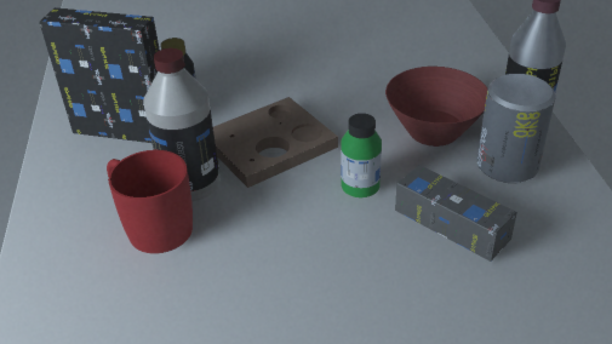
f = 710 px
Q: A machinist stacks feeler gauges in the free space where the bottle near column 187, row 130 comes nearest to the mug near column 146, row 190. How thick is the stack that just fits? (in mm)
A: 10
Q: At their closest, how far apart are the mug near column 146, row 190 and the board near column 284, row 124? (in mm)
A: 77
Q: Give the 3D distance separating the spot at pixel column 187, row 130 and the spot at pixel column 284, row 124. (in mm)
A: 176
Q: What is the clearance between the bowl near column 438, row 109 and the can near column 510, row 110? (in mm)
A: 7
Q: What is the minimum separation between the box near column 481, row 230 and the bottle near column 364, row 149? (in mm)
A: 35
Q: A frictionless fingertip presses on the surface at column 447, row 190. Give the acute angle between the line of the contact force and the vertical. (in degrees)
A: 0
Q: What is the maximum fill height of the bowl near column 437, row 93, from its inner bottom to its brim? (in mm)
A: 51
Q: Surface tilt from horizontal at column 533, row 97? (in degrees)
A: 0
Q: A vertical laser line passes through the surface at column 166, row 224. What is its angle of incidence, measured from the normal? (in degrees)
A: 87
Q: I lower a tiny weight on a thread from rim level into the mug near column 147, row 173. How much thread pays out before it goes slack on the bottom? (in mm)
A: 76
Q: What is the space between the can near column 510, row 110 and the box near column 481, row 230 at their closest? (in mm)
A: 72
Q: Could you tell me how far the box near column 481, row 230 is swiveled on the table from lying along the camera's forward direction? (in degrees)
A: 47
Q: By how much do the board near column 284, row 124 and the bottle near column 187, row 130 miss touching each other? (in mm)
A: 14
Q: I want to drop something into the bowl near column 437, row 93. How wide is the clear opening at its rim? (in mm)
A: 127
